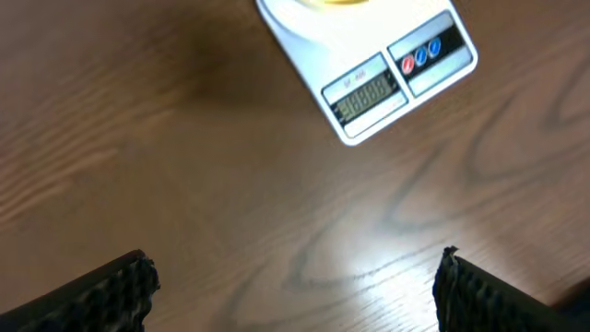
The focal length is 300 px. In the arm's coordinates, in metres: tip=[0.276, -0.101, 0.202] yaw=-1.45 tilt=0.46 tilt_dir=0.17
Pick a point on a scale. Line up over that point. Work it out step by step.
Scale: pixel (380, 52)
Spot straight below the gripper: (301, 200)
Error right in the picture ~ 0.070 m
Error up in the picture ~ 0.141 m
Picture right, in the arm's axes = (cos(yaw), sin(yaw)) = (cos(-1.45), sin(-1.45)) = (0.121, -0.993)
Picture up, in the arm's axes = (-sin(yaw), cos(yaw)) = (0.993, 0.121)
Move = error right * picture right + error up * picture up = 0.070 * (0.121, -0.993) + 0.141 * (0.993, 0.121) = (0.148, -0.052) m
New position = tip + move = (0.276, -0.101) + (0.148, -0.052) = (0.424, -0.153) m
Length of the move = sqrt(0.148**2 + (-0.052)**2) = 0.157 m
Lined up before the move (within 0.02 m)? 0.157 >= 0.02, so no
